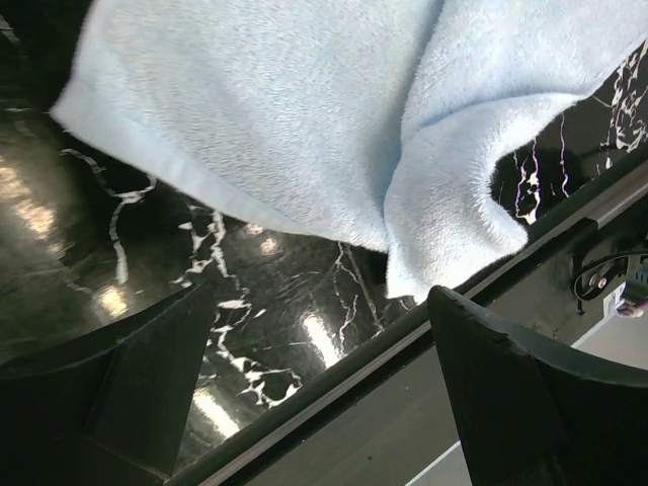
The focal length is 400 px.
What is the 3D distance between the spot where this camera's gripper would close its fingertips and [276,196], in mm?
56

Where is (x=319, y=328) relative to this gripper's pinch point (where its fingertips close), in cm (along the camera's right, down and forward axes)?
(-0.2, 2.8, 8.1)

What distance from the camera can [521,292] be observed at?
1.005 feet

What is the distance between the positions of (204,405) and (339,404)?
0.301ft

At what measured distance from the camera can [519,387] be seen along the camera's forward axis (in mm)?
81

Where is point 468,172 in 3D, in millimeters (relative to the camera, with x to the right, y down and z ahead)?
(57, -30, 157)

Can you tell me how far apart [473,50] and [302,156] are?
96 mm

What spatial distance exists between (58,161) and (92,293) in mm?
56

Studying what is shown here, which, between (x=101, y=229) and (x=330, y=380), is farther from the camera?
(x=330, y=380)

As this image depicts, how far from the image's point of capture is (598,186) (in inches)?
12.14

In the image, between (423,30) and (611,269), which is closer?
(423,30)

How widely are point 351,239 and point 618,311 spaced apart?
0.353 m

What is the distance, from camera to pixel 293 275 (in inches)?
8.26

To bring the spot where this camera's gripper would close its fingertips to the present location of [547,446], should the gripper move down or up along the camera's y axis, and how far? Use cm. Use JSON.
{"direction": "down", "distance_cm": 1.7}

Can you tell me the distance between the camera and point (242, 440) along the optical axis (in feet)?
0.771

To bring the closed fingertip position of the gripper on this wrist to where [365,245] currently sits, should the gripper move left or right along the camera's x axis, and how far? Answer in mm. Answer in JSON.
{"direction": "right", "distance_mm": 22}

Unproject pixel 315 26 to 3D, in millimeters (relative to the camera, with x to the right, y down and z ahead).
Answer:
(-4, -94, 167)

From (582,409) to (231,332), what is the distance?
0.170 metres

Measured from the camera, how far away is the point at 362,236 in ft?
0.649

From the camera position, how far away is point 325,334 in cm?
23.4

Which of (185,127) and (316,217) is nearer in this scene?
(185,127)

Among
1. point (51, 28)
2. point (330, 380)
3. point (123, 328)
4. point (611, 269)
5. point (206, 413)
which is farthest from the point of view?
point (611, 269)

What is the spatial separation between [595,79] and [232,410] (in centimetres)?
30.7

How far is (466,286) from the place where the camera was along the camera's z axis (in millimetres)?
281

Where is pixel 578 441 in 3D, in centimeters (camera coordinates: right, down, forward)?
(4.1, 3.1, 6.2)

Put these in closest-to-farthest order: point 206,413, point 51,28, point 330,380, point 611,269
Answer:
point 51,28
point 206,413
point 330,380
point 611,269

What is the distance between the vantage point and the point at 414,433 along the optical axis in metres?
0.307
